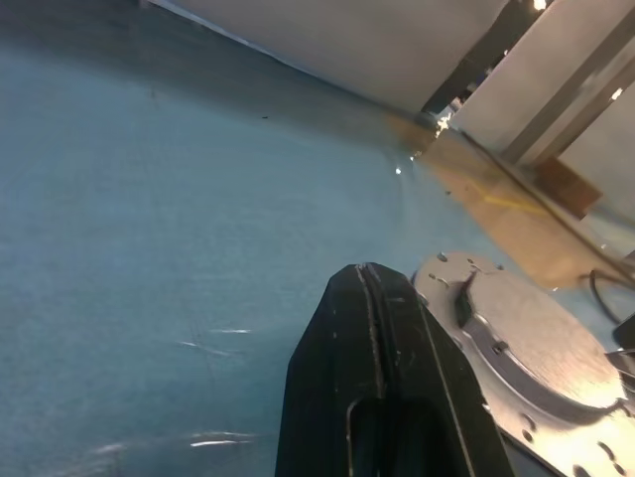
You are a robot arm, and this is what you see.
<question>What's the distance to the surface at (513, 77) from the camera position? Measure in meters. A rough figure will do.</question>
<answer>Somewhere near 0.85 m.</answer>
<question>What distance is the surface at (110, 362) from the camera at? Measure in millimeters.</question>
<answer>Approximately 132 mm.</answer>
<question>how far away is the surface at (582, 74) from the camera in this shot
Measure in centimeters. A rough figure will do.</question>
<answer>85 cm or so.</answer>
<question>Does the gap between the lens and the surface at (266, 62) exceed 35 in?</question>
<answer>No</answer>
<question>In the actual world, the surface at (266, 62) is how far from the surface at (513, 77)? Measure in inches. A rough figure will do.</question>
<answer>Around 24 in, point to point.</answer>
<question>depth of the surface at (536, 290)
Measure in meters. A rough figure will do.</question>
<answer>Maybe 0.15 m.</answer>
